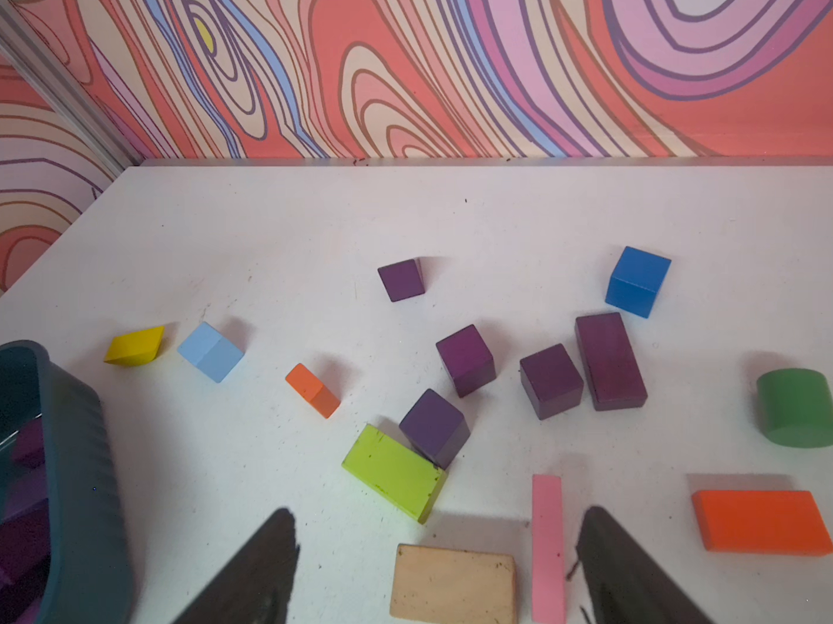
Which one is less deep in the scene, the loose cuboid located at column 609, row 361 or the pink slab located at column 550, row 549?
The pink slab
What is the maximum extent of the lime block located at column 392, row 470? (in centimeters)
Roughly 6.0 cm
Between the lime block located at column 392, row 470 and the desk located at column 746, row 246, which is nearer the lens?
The lime block
